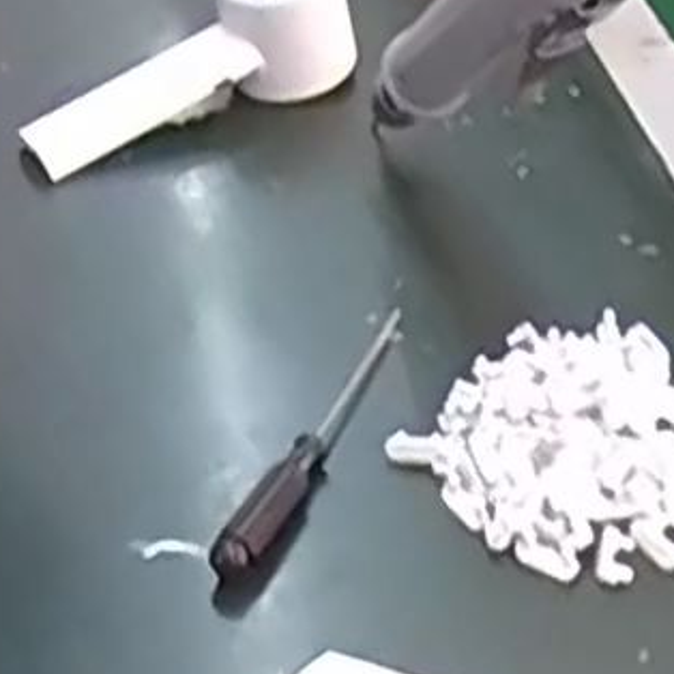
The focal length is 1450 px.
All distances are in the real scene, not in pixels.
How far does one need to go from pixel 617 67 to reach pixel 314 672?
351 millimetres

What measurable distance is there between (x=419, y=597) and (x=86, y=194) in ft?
0.80

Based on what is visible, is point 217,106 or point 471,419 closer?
point 471,419

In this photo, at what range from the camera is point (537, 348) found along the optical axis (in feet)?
1.61

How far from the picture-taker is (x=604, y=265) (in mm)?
548

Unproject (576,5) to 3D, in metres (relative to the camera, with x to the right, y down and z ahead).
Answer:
(0.073, -0.101, 0.442)

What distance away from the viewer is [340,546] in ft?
1.46

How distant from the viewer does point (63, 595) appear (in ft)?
1.39

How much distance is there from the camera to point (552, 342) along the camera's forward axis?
497 millimetres

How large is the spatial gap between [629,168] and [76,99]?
0.764ft

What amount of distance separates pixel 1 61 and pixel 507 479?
384 mm

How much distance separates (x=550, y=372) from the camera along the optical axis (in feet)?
1.55

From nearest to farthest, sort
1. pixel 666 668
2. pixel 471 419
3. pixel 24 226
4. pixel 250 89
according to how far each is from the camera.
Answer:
pixel 666 668, pixel 471 419, pixel 24 226, pixel 250 89

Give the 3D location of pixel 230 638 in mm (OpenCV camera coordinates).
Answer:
(-31, 87, 422)

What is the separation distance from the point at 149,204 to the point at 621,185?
0.626 ft

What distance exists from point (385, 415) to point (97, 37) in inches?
13.52

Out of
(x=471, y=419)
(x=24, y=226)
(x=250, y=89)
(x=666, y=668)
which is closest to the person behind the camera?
(x=666, y=668)

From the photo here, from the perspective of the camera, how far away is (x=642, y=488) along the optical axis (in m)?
0.44

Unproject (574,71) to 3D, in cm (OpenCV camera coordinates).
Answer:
(10.5, -11.7, 64.2)

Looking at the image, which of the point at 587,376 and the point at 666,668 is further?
the point at 587,376

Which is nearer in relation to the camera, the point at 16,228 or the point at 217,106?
the point at 16,228

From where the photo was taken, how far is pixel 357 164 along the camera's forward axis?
0.63 m

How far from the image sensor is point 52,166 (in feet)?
1.95
